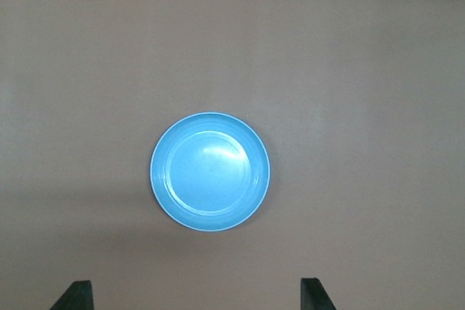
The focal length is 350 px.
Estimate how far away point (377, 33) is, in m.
0.611
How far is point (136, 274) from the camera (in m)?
0.602
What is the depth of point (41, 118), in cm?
60.4
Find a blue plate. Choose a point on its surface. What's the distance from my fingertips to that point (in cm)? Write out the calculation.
Where the fingertips would meet: pixel (197, 283), depth ≈ 16.4 cm
Blue plate: pixel (209, 171), depth ≈ 60.2 cm
Forward = object depth - fingertip depth = 60.2 - 16.4 = 43.8 cm
Right of the fingertips ≈ -0.9 cm
Down from the fingertips ≈ -3.2 cm
Straight-line distance = √(forward² + right² + down²) = √(43.8² + (-0.9)² + (-3.2)²) = 43.9 cm
